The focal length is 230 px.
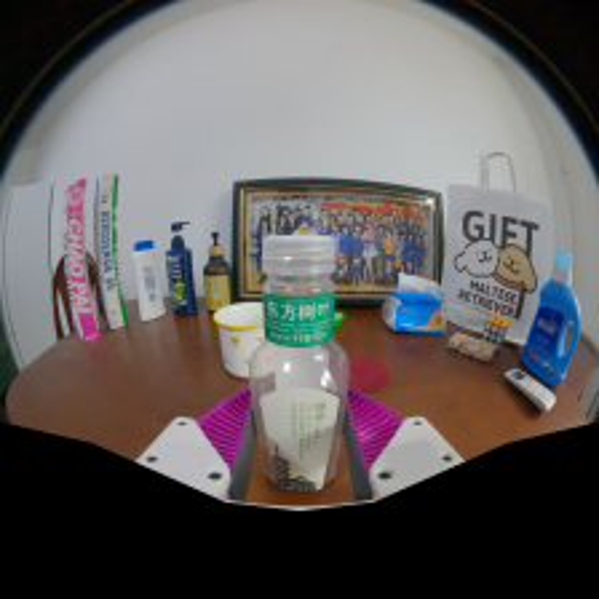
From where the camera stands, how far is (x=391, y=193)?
56.6cm

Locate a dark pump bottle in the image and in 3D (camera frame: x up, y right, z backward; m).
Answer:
[180,266], at (0.077, -0.290, -0.507)

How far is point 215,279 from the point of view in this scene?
1.719 feet

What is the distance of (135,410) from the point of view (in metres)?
0.22

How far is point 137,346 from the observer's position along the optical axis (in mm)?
378

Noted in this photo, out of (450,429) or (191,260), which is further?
(191,260)

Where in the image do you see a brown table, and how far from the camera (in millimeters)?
[135, 389], 261 millimeters

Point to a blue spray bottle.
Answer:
(552,324)

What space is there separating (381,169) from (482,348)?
0.55m

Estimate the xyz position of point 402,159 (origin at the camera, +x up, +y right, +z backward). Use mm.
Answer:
(426, 311, -572)

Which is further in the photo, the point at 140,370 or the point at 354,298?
the point at 354,298

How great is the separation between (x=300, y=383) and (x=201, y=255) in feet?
2.20

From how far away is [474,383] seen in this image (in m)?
0.27

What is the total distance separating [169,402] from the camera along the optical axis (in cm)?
25.1

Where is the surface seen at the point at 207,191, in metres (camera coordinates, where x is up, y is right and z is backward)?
(0.327, -0.286, -0.620)

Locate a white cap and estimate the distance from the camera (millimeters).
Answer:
[298,260], 100 millimeters

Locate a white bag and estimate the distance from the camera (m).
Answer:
(498, 263), 0.368 m

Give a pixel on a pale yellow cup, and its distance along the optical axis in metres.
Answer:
(242, 338), 0.293 metres

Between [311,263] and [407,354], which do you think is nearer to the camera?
[311,263]

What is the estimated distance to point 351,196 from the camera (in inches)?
22.84

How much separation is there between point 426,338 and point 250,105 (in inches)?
32.37

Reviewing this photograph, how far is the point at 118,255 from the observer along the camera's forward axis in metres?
0.67

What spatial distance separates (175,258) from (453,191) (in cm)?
69.7
